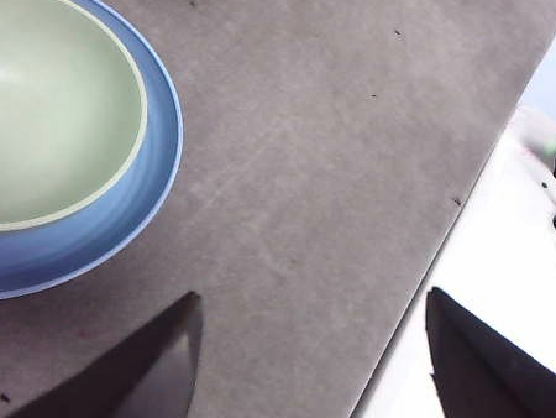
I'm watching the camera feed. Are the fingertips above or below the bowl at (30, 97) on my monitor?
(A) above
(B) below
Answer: (B) below
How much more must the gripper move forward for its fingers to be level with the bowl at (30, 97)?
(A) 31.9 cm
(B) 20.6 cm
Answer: (B) 20.6 cm
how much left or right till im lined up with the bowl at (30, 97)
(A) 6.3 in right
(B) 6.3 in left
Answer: (B) 6.3 in left
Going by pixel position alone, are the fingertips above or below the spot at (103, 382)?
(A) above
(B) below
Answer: (A) above
